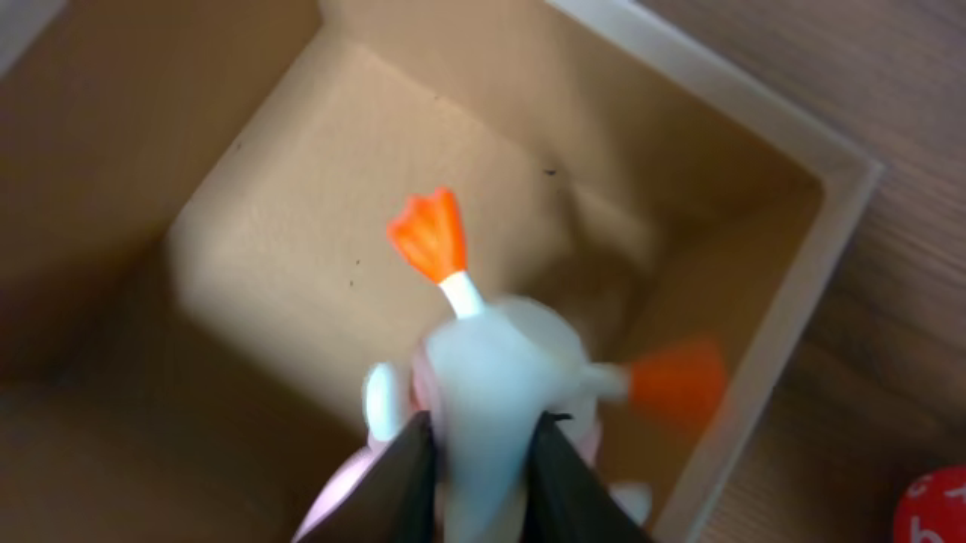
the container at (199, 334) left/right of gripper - Left.
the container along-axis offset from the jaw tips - 9.3 centimetres.
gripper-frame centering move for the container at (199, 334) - 11.2 centimetres to the left and 3.3 centimetres down.
